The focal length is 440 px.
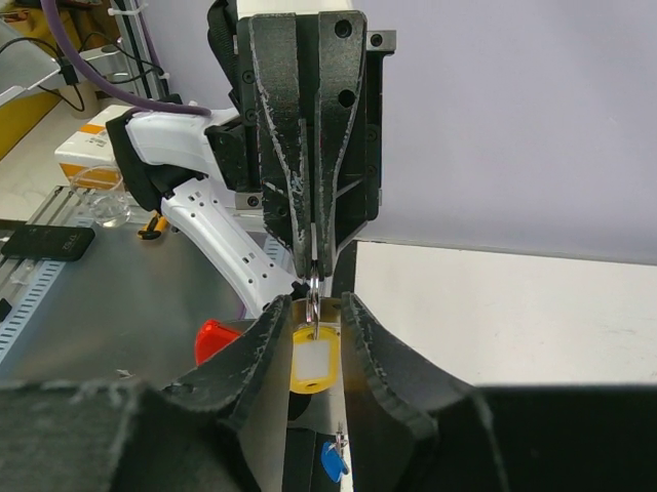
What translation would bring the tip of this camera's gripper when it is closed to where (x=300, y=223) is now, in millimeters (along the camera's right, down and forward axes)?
(-7, -27, 20)

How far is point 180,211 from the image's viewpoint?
0.525 m

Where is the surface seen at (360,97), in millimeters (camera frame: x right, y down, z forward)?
(15, -70, 209)

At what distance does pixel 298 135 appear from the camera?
7.55 inches

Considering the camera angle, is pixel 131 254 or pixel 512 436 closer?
pixel 512 436

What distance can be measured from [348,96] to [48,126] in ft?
8.808

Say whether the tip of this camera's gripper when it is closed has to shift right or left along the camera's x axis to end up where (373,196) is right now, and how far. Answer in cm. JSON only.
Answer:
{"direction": "right", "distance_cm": 2.8}

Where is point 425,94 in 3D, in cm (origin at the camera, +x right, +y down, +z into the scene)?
(14.1, -22.0, 64.6)

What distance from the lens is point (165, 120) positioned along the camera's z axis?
436 millimetres

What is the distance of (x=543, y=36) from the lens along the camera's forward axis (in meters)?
0.579

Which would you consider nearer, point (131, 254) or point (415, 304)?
point (415, 304)

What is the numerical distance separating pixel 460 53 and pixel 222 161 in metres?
0.404

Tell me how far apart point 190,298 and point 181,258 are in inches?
3.58

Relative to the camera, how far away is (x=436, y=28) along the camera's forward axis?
583mm

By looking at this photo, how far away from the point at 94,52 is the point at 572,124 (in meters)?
0.690

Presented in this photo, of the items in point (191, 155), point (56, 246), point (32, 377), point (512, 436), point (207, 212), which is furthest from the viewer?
point (56, 246)

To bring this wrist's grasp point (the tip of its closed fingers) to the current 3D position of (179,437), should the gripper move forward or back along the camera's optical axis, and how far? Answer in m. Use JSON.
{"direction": "back", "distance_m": 0.109}

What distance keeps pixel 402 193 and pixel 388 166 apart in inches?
2.38

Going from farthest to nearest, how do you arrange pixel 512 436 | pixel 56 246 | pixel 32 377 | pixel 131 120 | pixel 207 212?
pixel 56 246 > pixel 32 377 > pixel 207 212 > pixel 131 120 > pixel 512 436

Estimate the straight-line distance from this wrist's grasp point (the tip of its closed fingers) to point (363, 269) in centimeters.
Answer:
60.8

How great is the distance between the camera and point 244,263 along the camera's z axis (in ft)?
1.723

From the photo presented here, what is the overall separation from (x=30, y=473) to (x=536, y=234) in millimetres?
875

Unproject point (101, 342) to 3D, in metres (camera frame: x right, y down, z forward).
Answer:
(-0.337, 0.144, 0.645)

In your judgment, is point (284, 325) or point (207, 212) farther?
point (207, 212)

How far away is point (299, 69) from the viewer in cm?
20.1

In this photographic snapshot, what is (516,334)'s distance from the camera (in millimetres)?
672

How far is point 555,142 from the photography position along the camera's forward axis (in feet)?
2.235
